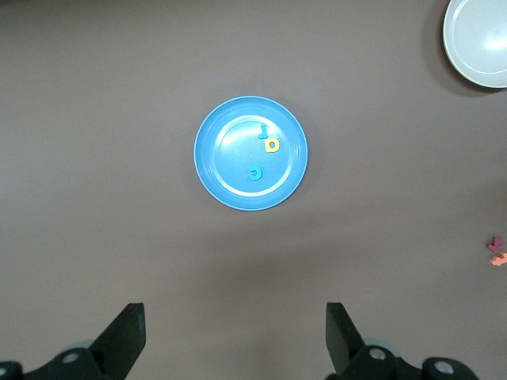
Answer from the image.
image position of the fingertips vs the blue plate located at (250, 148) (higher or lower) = lower
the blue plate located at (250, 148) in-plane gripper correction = right by 0 centimeters; up by 11 centimeters
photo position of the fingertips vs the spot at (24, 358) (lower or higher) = higher
